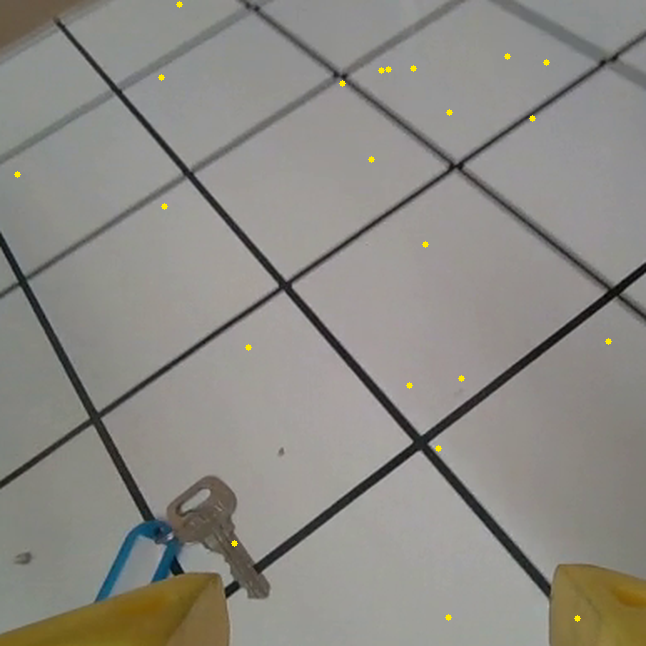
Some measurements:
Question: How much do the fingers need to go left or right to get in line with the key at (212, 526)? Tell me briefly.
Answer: Approximately 6.2 cm left.

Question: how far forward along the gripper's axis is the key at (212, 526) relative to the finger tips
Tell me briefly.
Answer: Roughly 12.6 cm.

